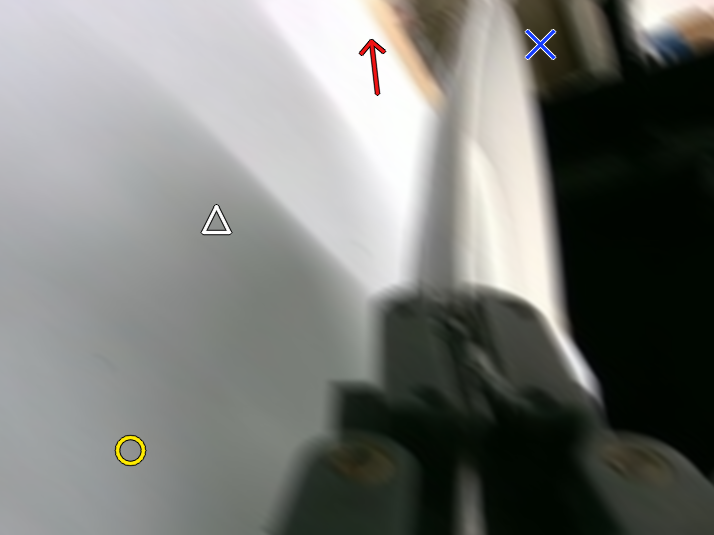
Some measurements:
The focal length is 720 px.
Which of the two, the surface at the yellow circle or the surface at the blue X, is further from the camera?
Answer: The surface at the blue X
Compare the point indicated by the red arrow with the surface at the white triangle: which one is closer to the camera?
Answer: The surface at the white triangle
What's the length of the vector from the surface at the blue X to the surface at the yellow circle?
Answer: ~1111 mm
